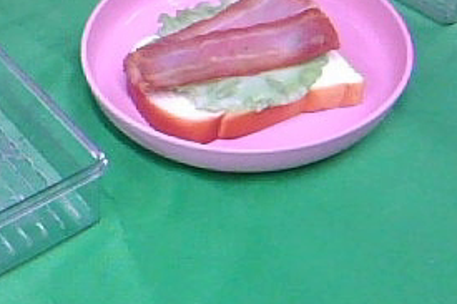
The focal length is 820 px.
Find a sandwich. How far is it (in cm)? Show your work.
Pixel: (228, 68)
Endpoints: (131, 94), (337, 36)
Size in pixels = √((337 − 131)² + (94 − 36)²) = 214 px
Actual size ≈ 13.7 cm
Distance from the camera = focal length × actual size ÷ size in pixels = 820 × 13.7 ÷ 214 = 52.5 cm
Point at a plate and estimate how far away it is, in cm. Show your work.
Pixel: (376, 37)
Endpoints: (82, 60), (412, 60)
Size in pixels = 412 − 82 = 330 px
Actual size ≈ 20.7 cm
Distance from the camera = focal length × actual size ÷ size in pixels = 820 × 20.7 ÷ 330 = 51.4 cm
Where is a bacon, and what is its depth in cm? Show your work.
Pixel: (291, 40)
Endpoints: (126, 73), (334, 30)
Size in pixels = √((334 − 126)² + (73 − 30)²) = 212 px
Actual size ≈ 13.6 cm
Distance from the camera = focal length × actual size ÷ size in pixels = 820 × 13.6 ÷ 212 = 52.6 cm
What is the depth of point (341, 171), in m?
0.492
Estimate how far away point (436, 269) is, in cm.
44.3
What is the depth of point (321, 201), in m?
0.477
